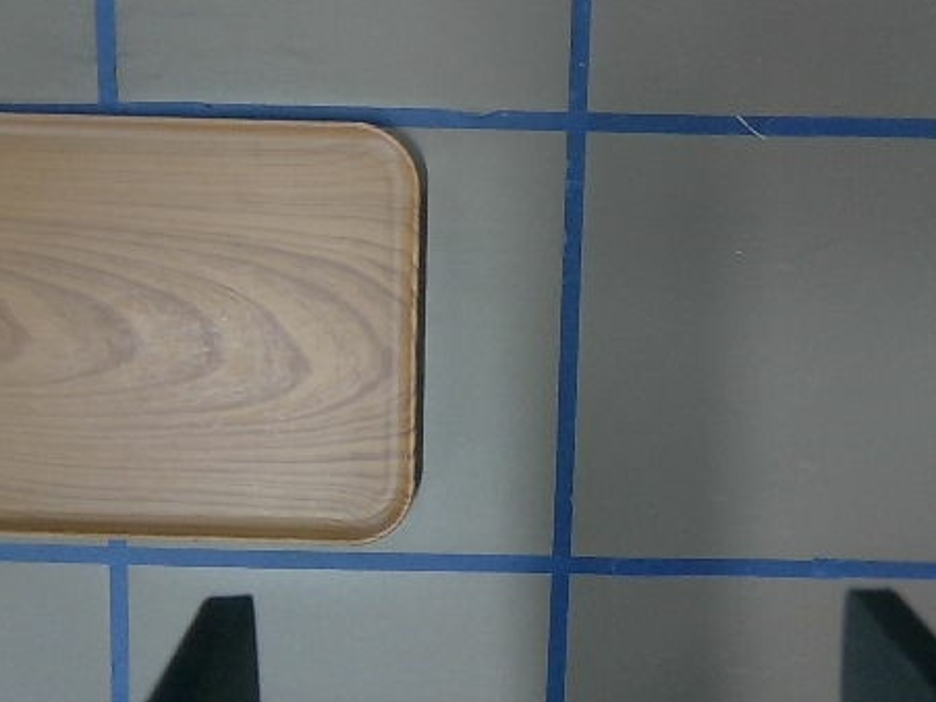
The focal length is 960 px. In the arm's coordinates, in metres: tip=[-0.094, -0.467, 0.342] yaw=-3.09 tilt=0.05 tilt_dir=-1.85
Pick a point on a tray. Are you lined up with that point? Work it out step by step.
Tray: pixel (104, 325)
Where the gripper would land: (487, 332)
Error right in the picture ≈ -0.203 m
Error up in the picture ≈ 0.007 m
Picture right, in the arm's axes = (cos(yaw), sin(yaw)) = (cos(-3.09), sin(-3.09)) = (-0.999, -0.052)
Picture up, in the arm's axes = (-sin(yaw), cos(yaw)) = (0.052, -0.999)
Move = error right · picture right + error up · picture up = -0.203 · (-0.999, -0.052) + 0.007 · (0.052, -0.999) = (0.203, 0.004) m
Target = tip + move = (-0.094, -0.467) + (0.203, 0.004) = (0.109, -0.463) m
Distance to move = √(0.203² + 0.004²) = 0.203 m
Lined up (within 0.02 m)? 0.203 ≥ 0.02, so no
